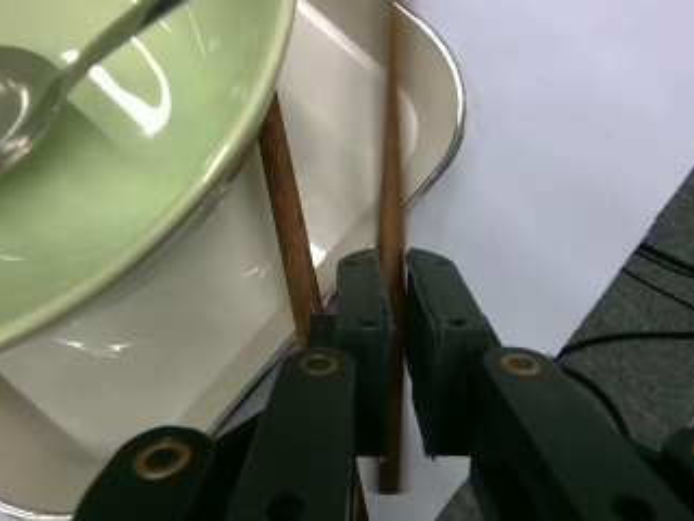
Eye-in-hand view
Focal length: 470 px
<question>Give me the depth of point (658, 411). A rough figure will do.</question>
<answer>793 millimeters</answer>
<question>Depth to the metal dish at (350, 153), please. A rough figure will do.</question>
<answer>134 millimeters</answer>
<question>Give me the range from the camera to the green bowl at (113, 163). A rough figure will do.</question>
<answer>116 millimeters</answer>
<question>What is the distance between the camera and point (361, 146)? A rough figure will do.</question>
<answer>135 millimeters</answer>
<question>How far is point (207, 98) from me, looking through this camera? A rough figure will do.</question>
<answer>118 millimeters</answer>
